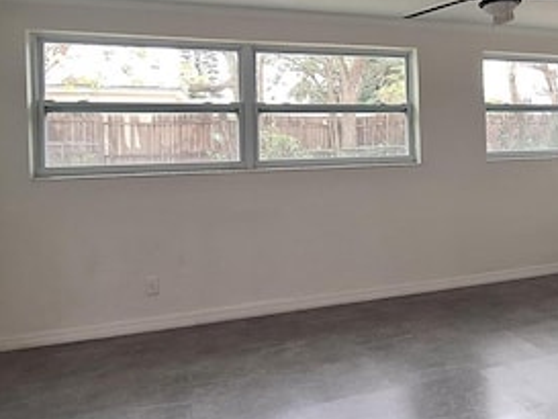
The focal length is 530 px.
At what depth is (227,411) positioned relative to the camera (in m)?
2.77

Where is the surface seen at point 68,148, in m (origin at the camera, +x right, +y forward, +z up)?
(-1.35, 4.08, 0.45)

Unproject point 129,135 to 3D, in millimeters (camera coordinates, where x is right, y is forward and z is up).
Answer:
(-979, 4102, 543)

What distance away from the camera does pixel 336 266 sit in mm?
4283

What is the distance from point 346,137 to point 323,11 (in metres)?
1.01

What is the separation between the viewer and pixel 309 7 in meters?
3.89

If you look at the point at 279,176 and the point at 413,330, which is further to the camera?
the point at 279,176

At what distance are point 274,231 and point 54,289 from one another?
1.43 metres

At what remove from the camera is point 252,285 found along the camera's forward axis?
4.20 m

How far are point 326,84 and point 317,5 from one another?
2.16ft

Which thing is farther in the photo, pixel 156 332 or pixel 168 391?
pixel 156 332

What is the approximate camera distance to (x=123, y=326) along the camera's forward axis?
13.5 feet

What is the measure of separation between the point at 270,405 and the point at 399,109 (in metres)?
2.57

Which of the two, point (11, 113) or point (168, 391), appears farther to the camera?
point (11, 113)

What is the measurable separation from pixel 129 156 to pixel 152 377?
1.57 metres

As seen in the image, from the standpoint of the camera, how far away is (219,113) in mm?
4151

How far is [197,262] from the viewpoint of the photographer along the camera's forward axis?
13.6 ft

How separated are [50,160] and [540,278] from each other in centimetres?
394

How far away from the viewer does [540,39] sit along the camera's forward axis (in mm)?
4350

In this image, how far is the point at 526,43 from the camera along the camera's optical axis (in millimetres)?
4332

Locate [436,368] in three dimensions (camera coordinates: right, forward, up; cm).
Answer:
(88, 291, -88)
